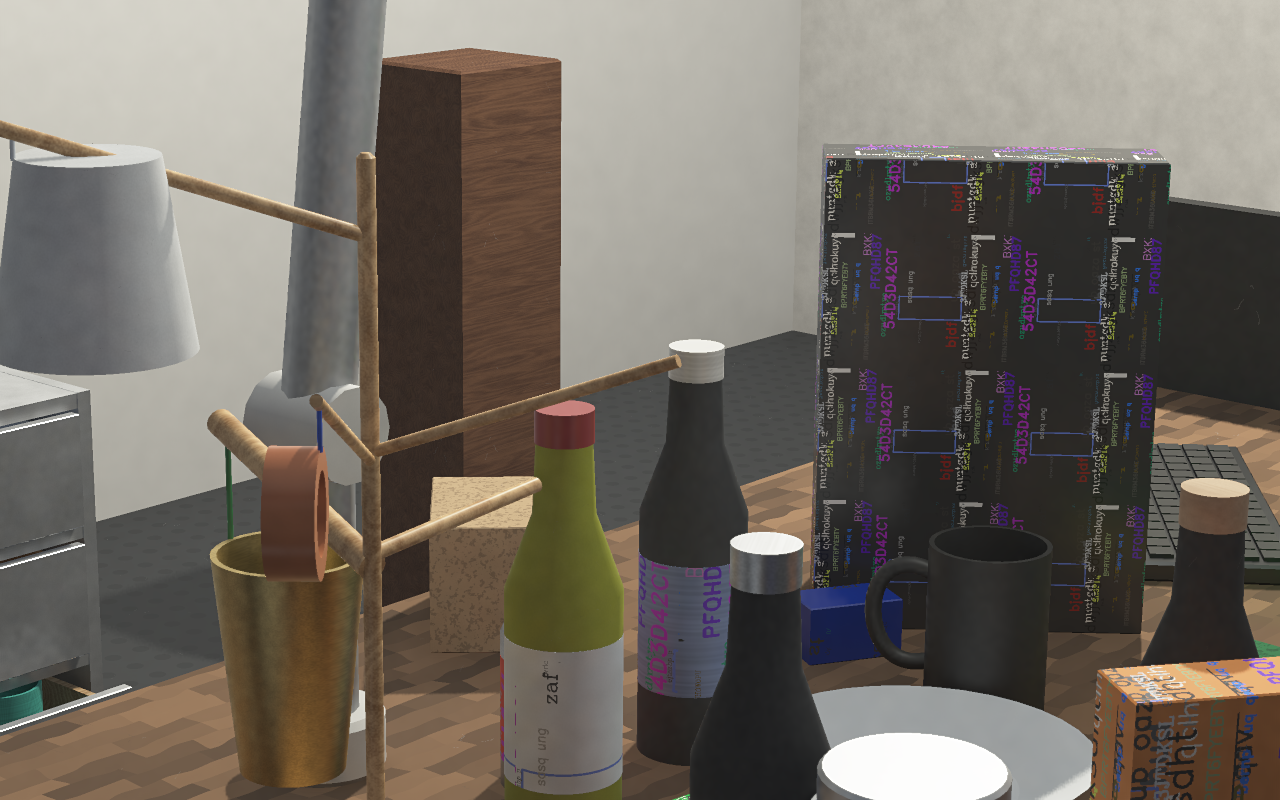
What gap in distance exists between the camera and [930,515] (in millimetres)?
1618

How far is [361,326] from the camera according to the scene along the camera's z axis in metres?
1.086

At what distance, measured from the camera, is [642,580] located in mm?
1411

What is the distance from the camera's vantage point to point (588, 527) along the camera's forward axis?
4.147 ft

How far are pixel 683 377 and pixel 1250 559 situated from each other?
539 mm

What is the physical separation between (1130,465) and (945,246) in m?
0.183

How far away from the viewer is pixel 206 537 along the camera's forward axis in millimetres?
4185

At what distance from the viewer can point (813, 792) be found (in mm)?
1061

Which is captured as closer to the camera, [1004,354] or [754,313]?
[1004,354]

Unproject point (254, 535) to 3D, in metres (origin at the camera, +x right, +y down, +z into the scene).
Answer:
(-0.185, 0.065, 1.234)

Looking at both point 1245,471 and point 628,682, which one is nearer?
point 628,682

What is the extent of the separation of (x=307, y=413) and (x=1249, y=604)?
0.687 metres

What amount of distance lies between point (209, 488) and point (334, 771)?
3.273m

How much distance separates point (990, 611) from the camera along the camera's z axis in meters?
1.459

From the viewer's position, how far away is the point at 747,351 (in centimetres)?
546.8

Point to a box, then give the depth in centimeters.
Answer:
[844,624], 157.3 centimeters

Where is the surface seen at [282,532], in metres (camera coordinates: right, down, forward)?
(-0.127, 0.047, 0.913)

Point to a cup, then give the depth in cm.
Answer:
(287, 664), 118.9 cm
